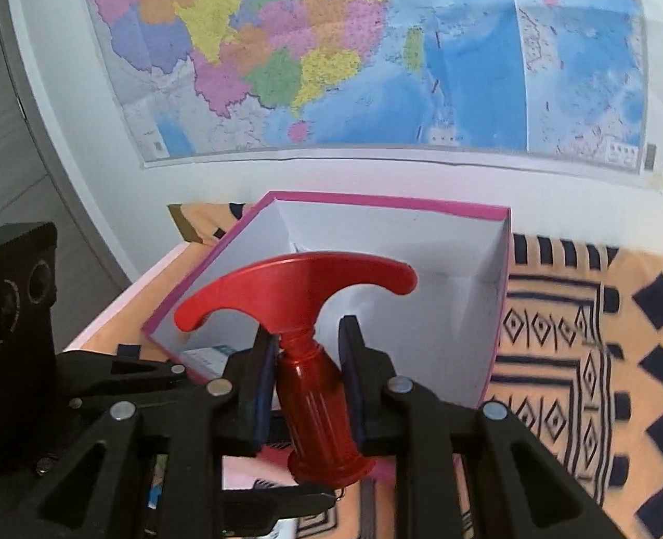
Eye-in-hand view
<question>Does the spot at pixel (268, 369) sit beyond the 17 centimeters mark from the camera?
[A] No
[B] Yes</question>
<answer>[A] No</answer>
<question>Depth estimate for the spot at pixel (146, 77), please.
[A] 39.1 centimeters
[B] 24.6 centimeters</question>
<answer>[A] 39.1 centimeters</answer>
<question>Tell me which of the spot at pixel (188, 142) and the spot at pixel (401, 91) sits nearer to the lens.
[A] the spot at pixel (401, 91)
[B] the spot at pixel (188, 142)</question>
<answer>[A] the spot at pixel (401, 91)</answer>
